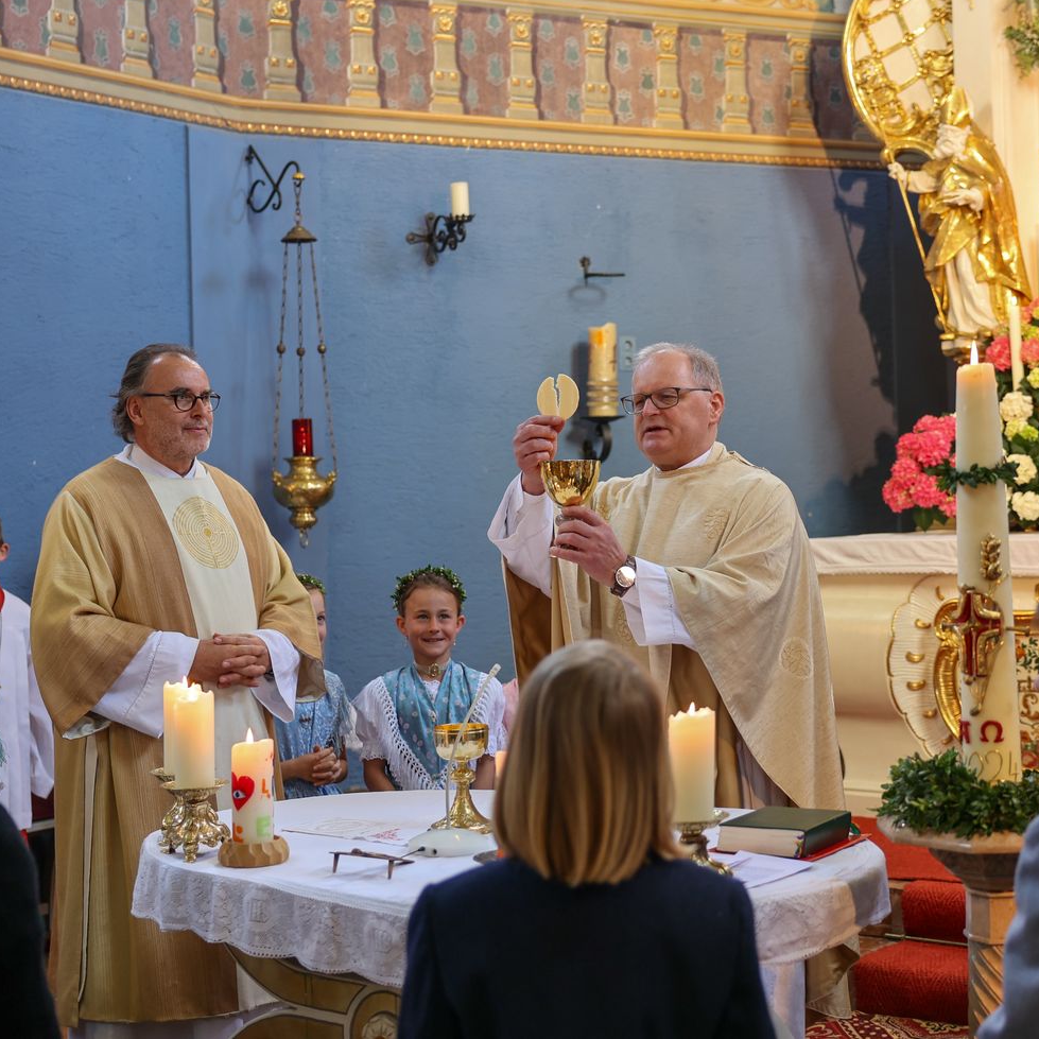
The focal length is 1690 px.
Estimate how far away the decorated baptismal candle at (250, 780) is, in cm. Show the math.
Edge pixels: (252, 731), (253, 843)
Real size: about 18.7 cm
Size in pixels = sqrt((253 - 252)^2 + (843 - 731)^2) = 112 px
Depth = focal length * real size / size in pixels = 1690 * 18.7 / 112 = 282.2 cm
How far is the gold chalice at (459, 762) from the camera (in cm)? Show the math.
Edge pixels: (464, 721), (461, 829)
Real size: about 18.7 cm
Size in pixels = sqrt((464 - 461)^2 + (829 - 721)^2) = 108 px
Depth = focal length * real size / size in pixels = 1690 * 18.7 / 108 = 292.6 cm
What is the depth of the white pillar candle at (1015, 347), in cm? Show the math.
Edge pixels: (1012, 293), (1018, 390)
Real size: about 38.0 cm
Size in pixels = sqrt((1018 - 1012)^2 + (390 - 293)^2) = 97 px
Depth = focal length * real size / size in pixels = 1690 * 38.0 / 97 = 662.1 cm
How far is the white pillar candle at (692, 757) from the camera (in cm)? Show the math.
Edge pixels: (691, 703), (693, 824)
Real size: about 18.1 cm
Size in pixels = sqrt((693 - 691)^2 + (824 - 703)^2) = 121 px
Depth = focal length * real size / size in pixels = 1690 * 18.1 / 121 = 252.8 cm
